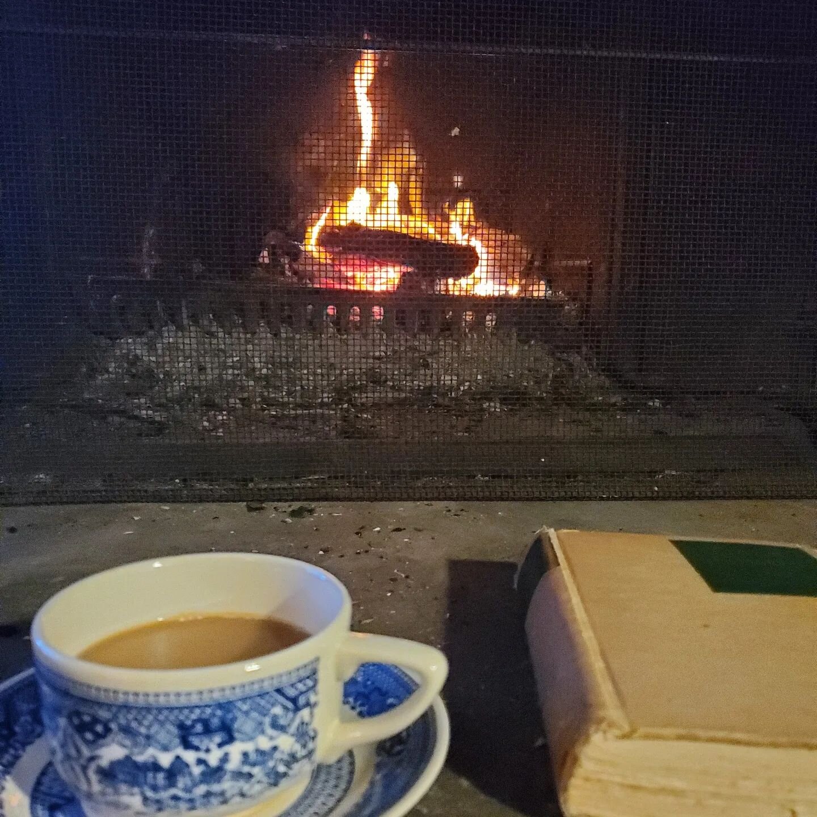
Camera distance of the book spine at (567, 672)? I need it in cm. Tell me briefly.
From where the picture was taken, the book spine at (567, 672) is about 39.5 cm away.
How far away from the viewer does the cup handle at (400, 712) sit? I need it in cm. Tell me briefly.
From the lens, the cup handle at (400, 712) is about 34.2 cm away.
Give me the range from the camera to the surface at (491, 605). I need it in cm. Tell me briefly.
The distance from the camera to the surface at (491, 605) is 51.3 cm.
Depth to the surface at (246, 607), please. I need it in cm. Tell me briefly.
Seen from the camera, the surface at (246, 607) lies at a depth of 36.9 cm.
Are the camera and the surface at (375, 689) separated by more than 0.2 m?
yes
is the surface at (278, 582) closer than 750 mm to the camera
yes
